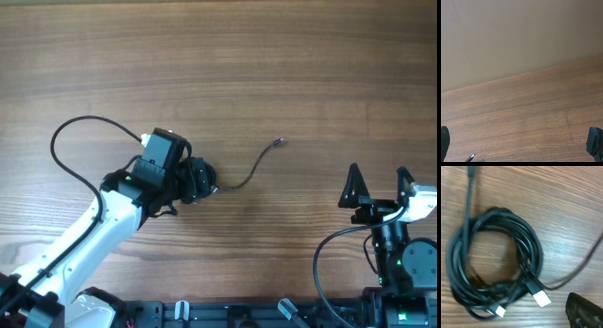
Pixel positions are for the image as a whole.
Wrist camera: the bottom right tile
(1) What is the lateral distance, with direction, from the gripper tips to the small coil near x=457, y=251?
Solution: 3.9 cm to the left
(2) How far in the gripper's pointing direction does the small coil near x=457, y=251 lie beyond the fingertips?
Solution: 4.6 cm
